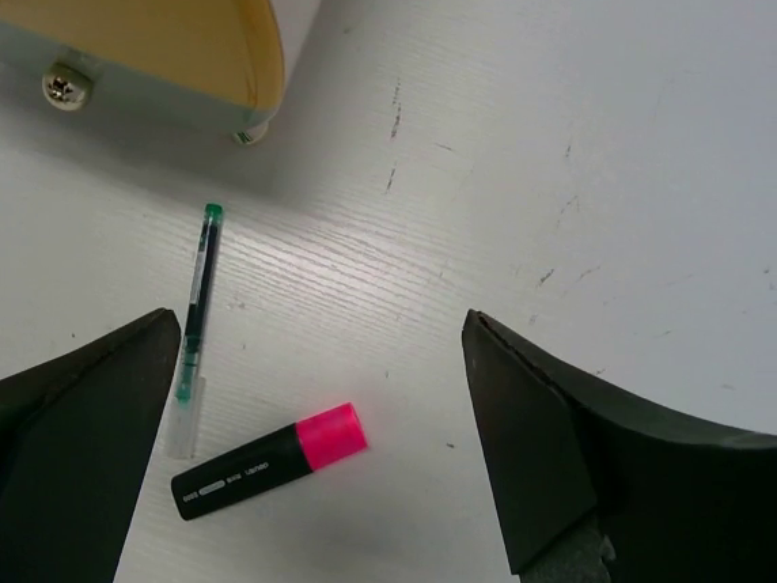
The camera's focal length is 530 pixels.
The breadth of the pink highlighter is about 1.0in.
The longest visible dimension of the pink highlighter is 4.2in.
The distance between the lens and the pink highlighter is 10.9in.
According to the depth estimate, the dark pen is 11.7in from the camera.
